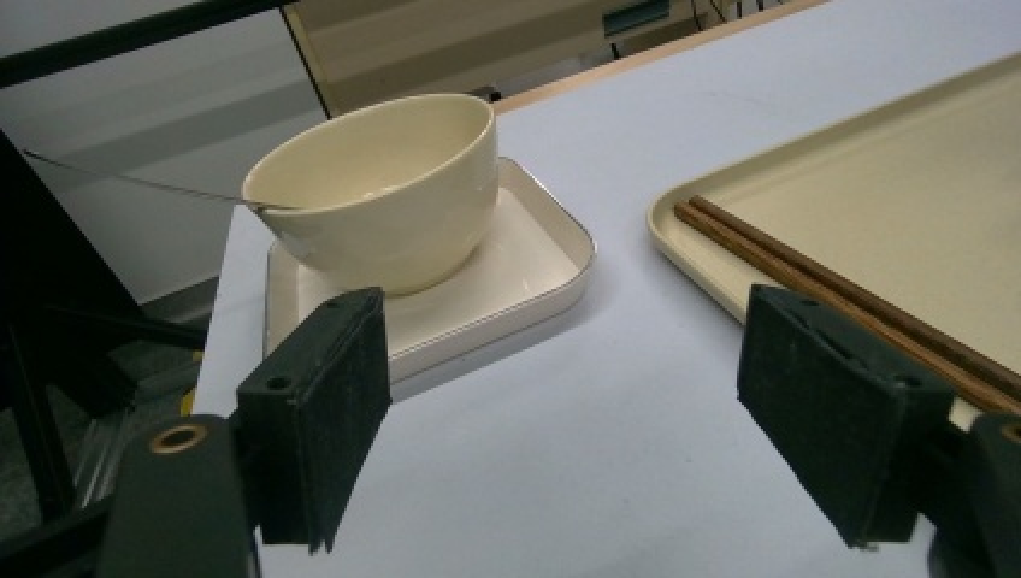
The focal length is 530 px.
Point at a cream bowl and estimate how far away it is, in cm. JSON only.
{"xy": [384, 174], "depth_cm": 30.0}
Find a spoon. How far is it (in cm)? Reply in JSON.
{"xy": [256, 205], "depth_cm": 21.0}
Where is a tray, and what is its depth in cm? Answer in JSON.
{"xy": [518, 282], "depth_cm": 24.9}
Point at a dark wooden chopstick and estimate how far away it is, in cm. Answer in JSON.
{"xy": [988, 384], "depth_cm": 15.4}
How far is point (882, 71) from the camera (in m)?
0.34
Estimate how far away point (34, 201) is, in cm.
98.8
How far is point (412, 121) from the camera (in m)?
0.29
